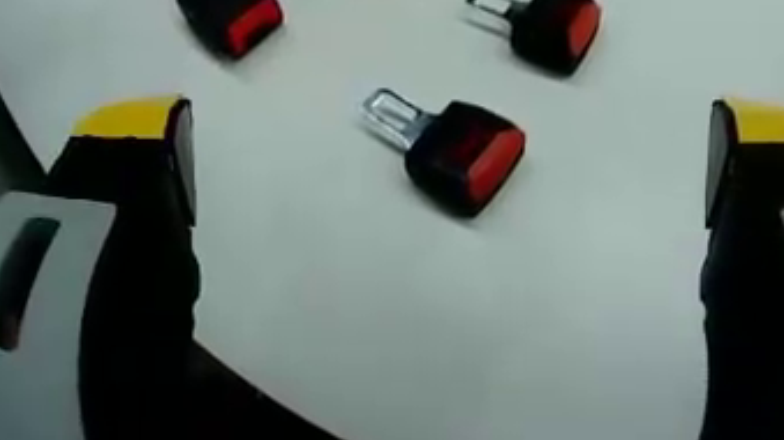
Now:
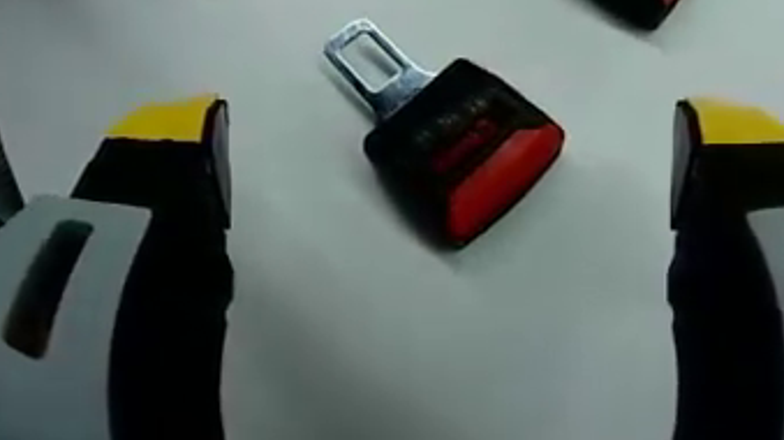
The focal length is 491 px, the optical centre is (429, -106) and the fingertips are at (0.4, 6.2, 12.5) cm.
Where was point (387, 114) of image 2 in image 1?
[410, 142]
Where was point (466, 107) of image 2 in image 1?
[463, 123]
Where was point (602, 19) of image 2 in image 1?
[536, 73]
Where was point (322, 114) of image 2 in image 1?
[364, 151]
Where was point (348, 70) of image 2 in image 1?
[377, 121]
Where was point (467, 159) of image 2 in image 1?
[471, 150]
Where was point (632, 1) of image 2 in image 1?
[554, 59]
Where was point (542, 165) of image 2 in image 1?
[517, 155]
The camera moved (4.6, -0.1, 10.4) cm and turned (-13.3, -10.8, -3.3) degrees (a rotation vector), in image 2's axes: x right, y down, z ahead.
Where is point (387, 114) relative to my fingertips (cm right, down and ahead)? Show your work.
Match in image 1: (410, 142)
Lens distortion: significant, but it mostly cancels in the depth
Without the rotation = (410, 142) rotated by (13.3, 10.8, 3.3) degrees = (491, 14)
Disparity in x = 491 - 387 = 104 px
Pixels from centre = 491 - 429 = 62 px
Depth = (focal length × move right - pixels from centre × move ahead) / disparity = (491 × 4.6 - 62 × 10.4) / 104 = (2258.6 - 644.8) / 104 = 1613.8 / 104 = 15.5 cm
Right of the camera ≈ -1.4 cm
Down from the camera ≈ 7.5 cm
Offset = (right, down, depth) - fingertips = (-1.4, 7.5, 15.5) - (0.4, 6.2, 12.5) = (-1.8, 1.3, 3.0) cm
Between the fingers? no
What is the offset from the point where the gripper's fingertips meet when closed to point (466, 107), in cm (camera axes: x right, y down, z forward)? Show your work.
Match in image 1: (463, 123)
Lens distortion: too large to triangulate
Estimated depth ≈ 13.9 cm
Right of the camera ≈ 1.1 cm
Down from the camera ≈ 6.5 cm
Offset = (right, down, depth) - fingertips = (1.1, 6.5, 13.9) - (0.4, 6.2, 12.5) = (0.7, 0.3, 1.4) cm
Between the fingers? maybe
